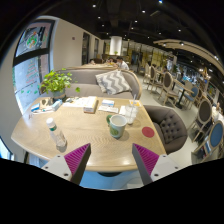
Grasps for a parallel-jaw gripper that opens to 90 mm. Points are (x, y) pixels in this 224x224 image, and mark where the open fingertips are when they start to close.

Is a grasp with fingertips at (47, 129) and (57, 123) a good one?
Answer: Yes

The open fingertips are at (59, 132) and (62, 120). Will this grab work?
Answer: No

